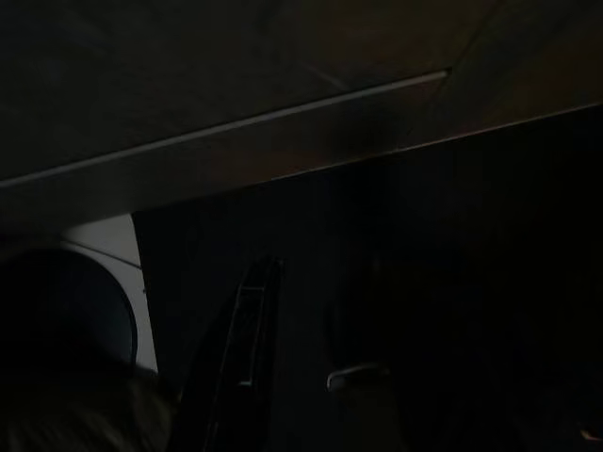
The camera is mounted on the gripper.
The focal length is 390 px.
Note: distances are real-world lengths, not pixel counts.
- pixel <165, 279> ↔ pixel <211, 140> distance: 0.372 metres
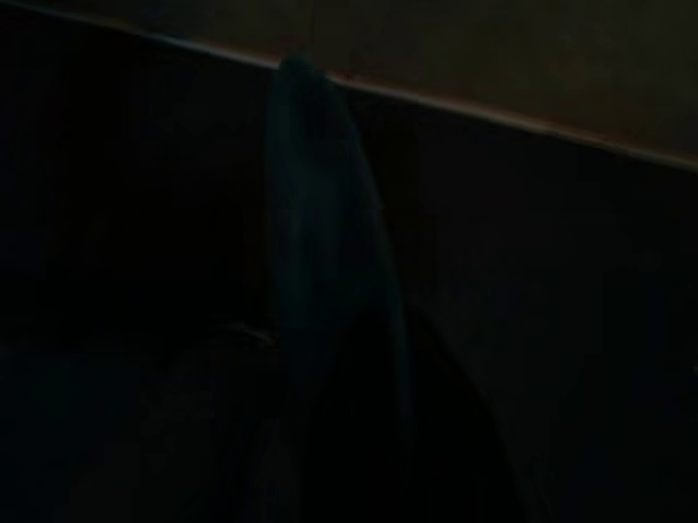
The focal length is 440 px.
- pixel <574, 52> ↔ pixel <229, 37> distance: 0.371 metres
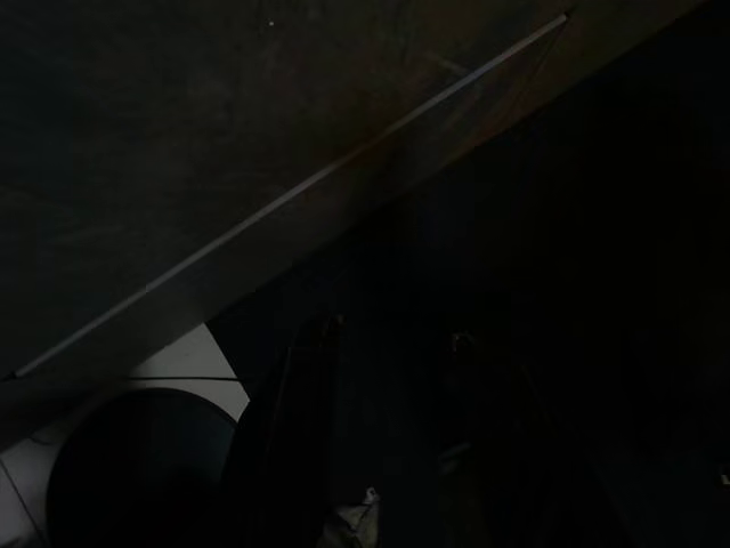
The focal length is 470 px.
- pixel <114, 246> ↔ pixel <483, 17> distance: 0.237 metres
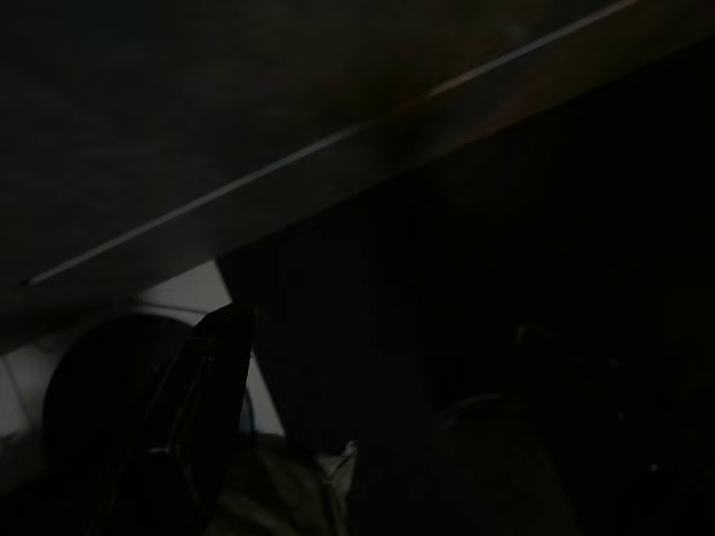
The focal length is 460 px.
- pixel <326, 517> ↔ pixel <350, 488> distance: 0.053 metres
